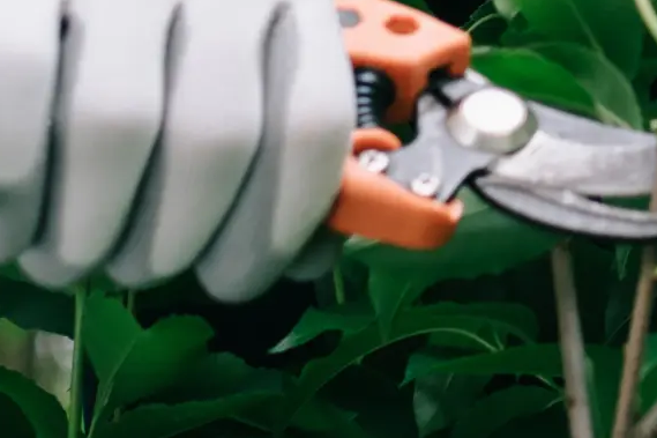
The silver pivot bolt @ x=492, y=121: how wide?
2.2cm
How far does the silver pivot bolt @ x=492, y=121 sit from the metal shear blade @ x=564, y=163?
2.0cm
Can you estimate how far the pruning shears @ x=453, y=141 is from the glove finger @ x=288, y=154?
4.7cm
